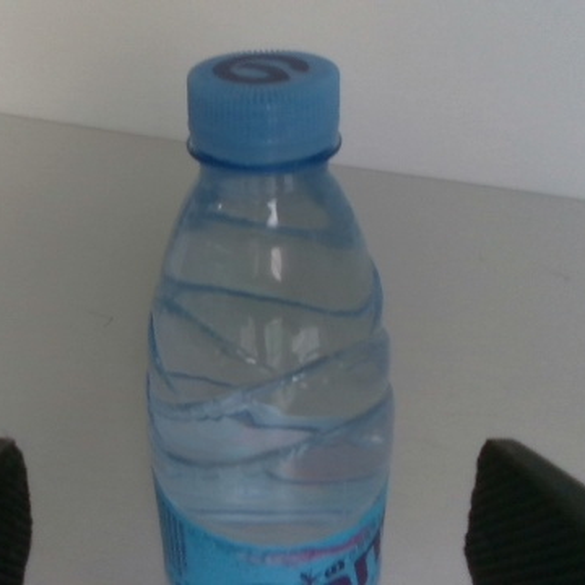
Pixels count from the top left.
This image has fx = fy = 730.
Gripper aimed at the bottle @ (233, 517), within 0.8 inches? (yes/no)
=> No
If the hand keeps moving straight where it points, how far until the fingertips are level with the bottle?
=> The remaining forward travel before the fingers are even with the bottle is 1.8 inches.
